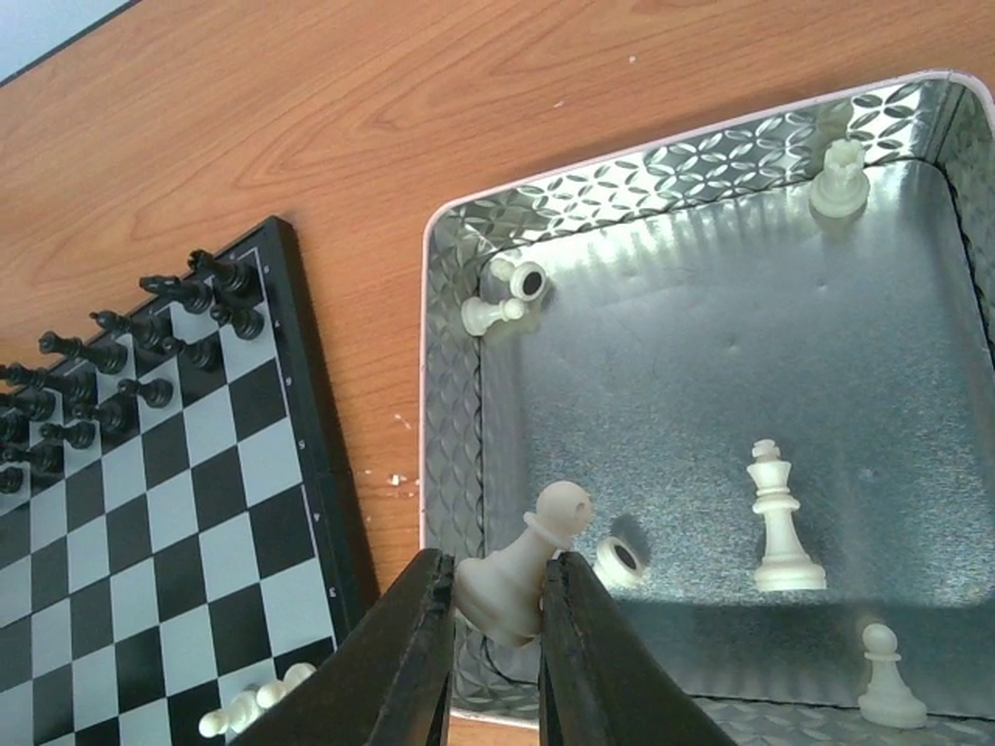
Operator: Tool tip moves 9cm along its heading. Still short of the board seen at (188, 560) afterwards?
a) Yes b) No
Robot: a
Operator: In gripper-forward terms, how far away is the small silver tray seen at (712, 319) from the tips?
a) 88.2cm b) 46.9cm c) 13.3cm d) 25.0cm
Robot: c
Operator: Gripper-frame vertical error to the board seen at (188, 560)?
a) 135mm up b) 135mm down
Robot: b
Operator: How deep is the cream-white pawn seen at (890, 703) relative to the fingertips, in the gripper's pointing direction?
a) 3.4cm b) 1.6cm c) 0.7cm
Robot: a
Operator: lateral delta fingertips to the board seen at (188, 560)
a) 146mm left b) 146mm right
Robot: a
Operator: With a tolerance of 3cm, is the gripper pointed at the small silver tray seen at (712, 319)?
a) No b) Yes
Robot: a
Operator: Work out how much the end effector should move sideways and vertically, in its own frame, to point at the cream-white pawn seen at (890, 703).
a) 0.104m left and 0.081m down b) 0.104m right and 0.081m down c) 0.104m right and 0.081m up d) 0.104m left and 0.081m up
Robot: b
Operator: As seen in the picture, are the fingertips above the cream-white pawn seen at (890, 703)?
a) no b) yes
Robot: b
